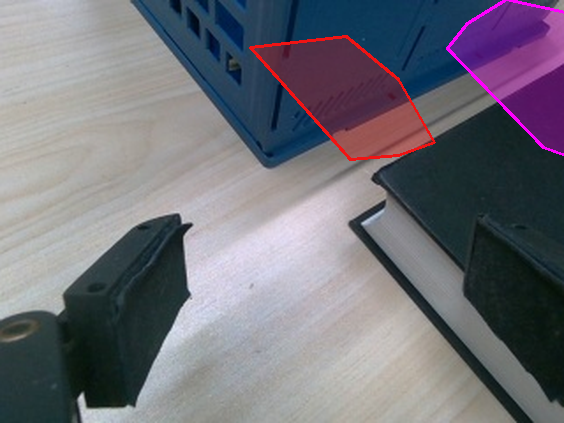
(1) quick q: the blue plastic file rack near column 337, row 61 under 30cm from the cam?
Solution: Yes.
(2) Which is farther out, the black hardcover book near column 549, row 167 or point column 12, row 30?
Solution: Point column 12, row 30 sits farther back.
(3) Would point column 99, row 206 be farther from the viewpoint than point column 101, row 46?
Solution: No.
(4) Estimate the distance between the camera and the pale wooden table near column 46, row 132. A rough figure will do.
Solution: Approximately 17cm.
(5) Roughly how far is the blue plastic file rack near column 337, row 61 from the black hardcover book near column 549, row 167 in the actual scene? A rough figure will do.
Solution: Looks like 10cm.
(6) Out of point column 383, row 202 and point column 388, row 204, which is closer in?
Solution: Point column 388, row 204 is closest.
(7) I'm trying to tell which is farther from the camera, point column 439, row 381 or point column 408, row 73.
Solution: I think point column 408, row 73.
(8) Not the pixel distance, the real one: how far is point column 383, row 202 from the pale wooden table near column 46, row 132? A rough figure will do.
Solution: roughly 15cm
